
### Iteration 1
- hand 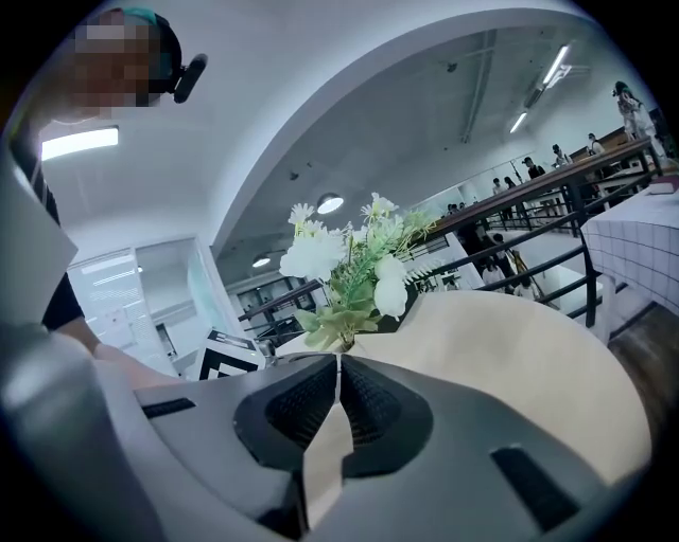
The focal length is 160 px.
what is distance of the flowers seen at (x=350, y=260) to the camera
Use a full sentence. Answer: The camera sees the flowers seen at (x=350, y=260) at a depth of 0.165 metres.

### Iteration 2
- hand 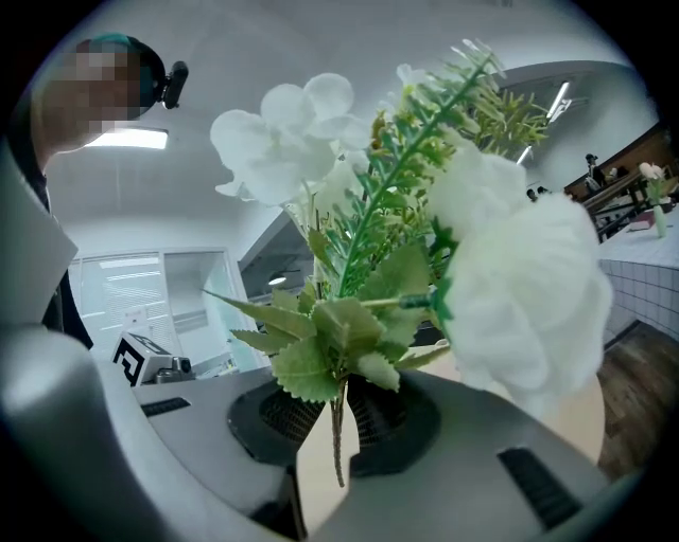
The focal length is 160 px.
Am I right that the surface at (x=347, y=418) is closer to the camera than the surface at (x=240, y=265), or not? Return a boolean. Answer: True
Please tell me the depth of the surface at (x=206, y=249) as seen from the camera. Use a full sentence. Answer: The depth of the surface at (x=206, y=249) is 1.856 metres.
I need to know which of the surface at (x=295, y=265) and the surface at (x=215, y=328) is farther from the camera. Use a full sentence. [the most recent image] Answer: Measured from the camera, the farther of the surface at (x=295, y=265) and the surface at (x=215, y=328) is the surface at (x=295, y=265).
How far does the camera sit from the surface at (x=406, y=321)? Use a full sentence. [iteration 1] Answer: The camera depth at the surface at (x=406, y=321) is 0.445 metres.
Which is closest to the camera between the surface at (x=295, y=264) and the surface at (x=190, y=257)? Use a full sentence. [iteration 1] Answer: From the camera's viewpoint, the closer of the surface at (x=295, y=264) and the surface at (x=190, y=257) is the surface at (x=295, y=264).
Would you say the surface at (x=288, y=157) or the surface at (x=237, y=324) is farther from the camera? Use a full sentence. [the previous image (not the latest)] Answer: Of the surface at (x=288, y=157) and the surface at (x=237, y=324), the one farther from the camera is the surface at (x=288, y=157).
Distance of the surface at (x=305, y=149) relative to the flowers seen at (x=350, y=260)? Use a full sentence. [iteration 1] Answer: A straight line from the flowers seen at (x=350, y=260) to the surface at (x=305, y=149) would be 3.125 metres long.
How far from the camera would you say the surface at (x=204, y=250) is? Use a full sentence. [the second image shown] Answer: The surface at (x=204, y=250) appears at a camera distance of 1.831 metres.
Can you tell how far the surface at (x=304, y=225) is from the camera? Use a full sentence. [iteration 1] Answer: The surface at (x=304, y=225) sits 0.209 metres from the camera.
